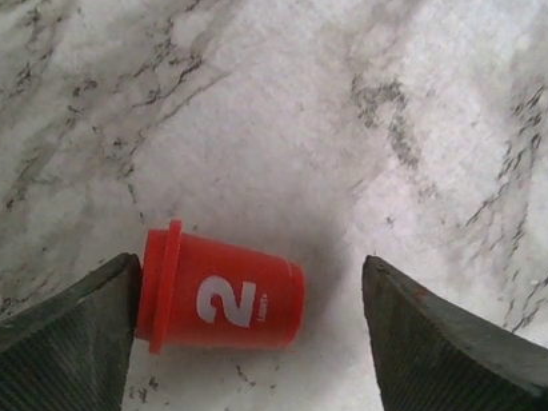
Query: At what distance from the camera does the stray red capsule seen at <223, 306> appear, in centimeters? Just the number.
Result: 13.5
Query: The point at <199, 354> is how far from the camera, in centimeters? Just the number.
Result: 16.0
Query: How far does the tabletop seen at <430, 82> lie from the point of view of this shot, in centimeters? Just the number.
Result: 16.7
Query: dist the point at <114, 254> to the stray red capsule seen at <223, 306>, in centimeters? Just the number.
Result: 4.7
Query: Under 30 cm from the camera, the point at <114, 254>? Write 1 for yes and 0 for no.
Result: 1
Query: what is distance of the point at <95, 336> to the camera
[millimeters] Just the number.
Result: 107
